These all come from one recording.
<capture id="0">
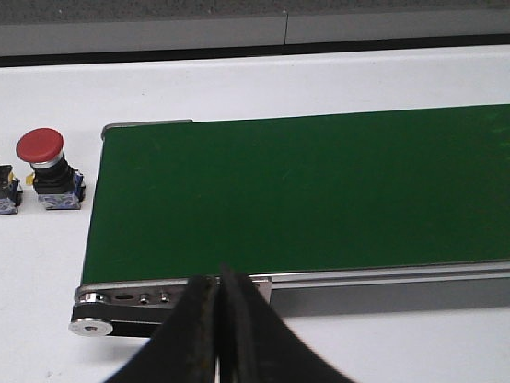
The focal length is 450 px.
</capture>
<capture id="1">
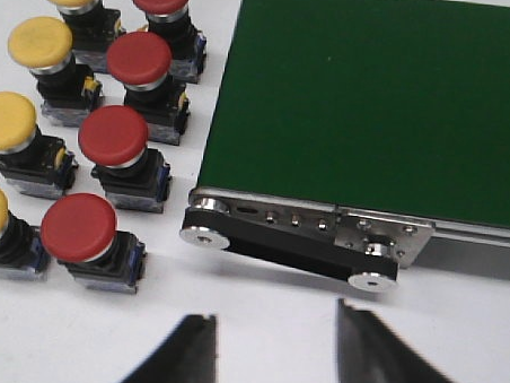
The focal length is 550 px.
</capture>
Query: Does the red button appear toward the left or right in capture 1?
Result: left
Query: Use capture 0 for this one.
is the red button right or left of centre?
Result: left
